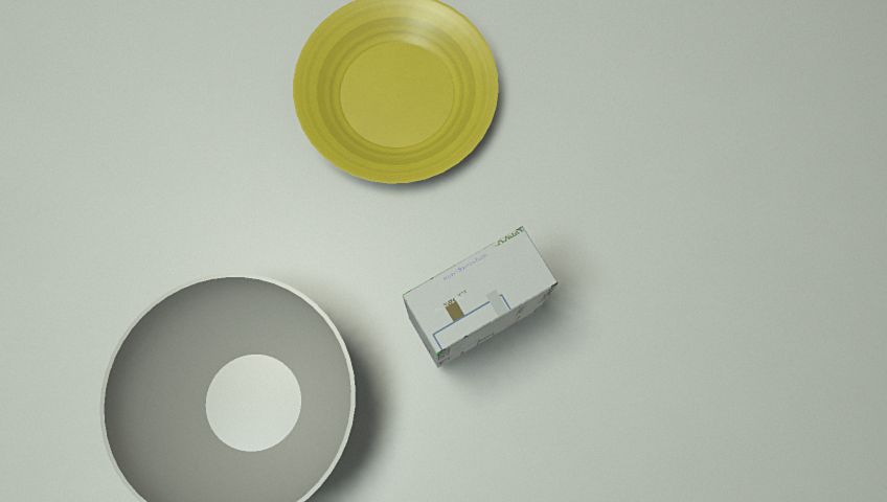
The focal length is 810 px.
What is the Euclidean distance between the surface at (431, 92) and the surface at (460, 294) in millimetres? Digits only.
218
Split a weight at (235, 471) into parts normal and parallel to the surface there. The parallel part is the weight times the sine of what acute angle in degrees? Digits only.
48
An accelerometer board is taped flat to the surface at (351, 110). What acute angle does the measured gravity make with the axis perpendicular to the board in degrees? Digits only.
0
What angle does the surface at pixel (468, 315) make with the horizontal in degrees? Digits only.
0
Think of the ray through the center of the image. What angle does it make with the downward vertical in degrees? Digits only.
13
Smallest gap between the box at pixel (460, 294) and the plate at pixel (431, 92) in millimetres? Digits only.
84
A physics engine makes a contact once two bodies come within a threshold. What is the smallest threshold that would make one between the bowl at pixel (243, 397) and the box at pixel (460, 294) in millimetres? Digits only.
49
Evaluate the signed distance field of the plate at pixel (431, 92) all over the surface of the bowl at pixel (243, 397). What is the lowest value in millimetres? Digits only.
115
